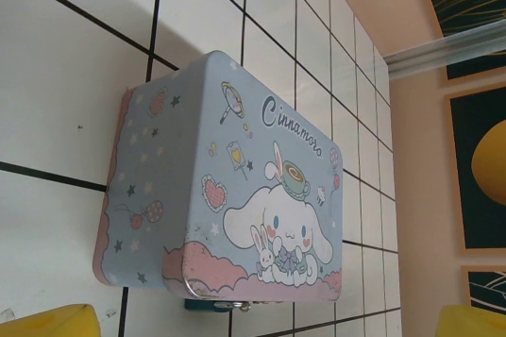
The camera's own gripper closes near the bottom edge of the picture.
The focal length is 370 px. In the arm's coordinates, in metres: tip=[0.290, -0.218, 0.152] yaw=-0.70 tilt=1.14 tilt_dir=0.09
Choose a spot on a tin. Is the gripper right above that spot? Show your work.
Tin: pixel (237, 175)
Where the gripper would land: (6, 301)
Gap right in the picture: about 0.071 m
Gap up in the picture: about 0.064 m
Picture right, in the arm's axes = (cos(yaw), sin(yaw)) = (cos(-0.70), sin(-0.70)) = (0.765, -0.644)
Picture up, in the arm's axes = (-sin(yaw), cos(yaw)) = (0.644, 0.765)
Move = gap right * picture right + gap up * picture up = 0.071 * (0.765, -0.644) + 0.064 * (0.644, 0.765) = (0.096, 0.003) m
New position = tip + move = (0.290, -0.218) + (0.096, 0.003) = (0.386, -0.215) m
Length of the move = sqrt(0.096^2 + 0.003^2) = 0.096 m
Lined up (within 0.02 m)? 0.096 >= 0.02, so no
